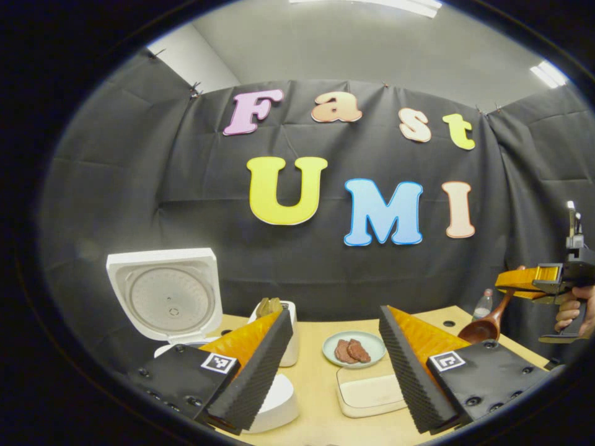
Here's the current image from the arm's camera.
the small plate at <331, 353> z distance from camera	53 cm
camera range to point <384, 303>	81 cm
point <460, 156> depth beyond point <283, 370>	26 cm
distant one of point <318, 365>, point <401, 192>	point <401, 192>
sensor-to-point <275, 282> distance	88 cm
